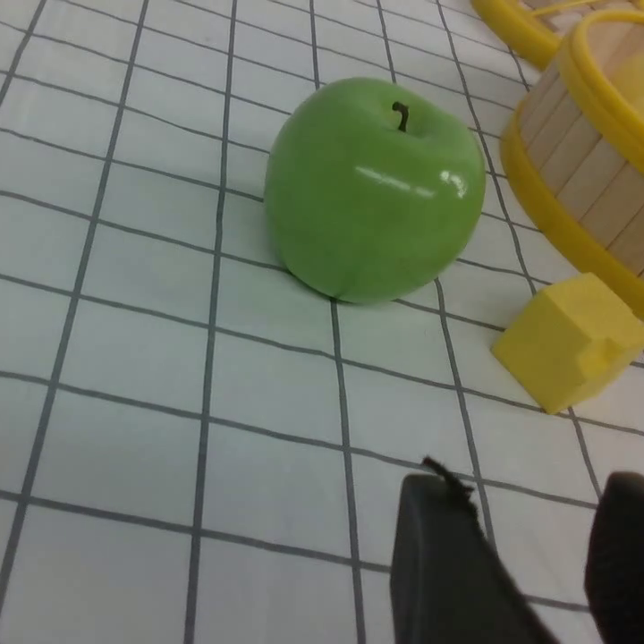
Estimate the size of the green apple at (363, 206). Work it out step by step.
Physical size: about 7.8 cm
Edges: (321, 292), (419, 96)
Size in pixels = sqrt((419 - 321)^2 + (292 - 96)^2) = 219 px
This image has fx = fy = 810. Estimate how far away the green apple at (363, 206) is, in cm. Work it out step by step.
Depth = focal length * physical size / size in pixels = 810 * 7.8 / 219 = 28.8 cm
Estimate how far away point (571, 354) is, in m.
0.289
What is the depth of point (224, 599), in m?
0.212
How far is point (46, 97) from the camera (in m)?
0.341
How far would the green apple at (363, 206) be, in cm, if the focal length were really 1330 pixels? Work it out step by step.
Depth = focal length * physical size / size in pixels = 1330 * 7.8 / 219 = 47.4 cm
